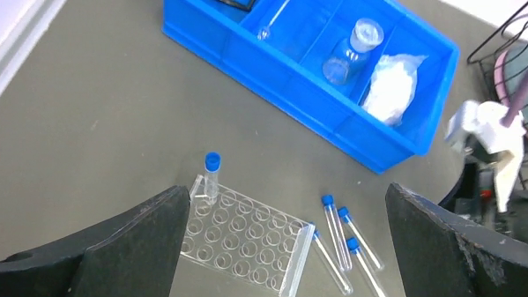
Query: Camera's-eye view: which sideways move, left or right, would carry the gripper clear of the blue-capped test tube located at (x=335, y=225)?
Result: left
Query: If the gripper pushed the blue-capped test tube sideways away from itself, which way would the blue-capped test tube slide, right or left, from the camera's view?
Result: right
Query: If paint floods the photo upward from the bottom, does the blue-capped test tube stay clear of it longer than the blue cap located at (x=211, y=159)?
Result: no
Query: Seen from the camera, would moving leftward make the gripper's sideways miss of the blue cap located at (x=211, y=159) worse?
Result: no
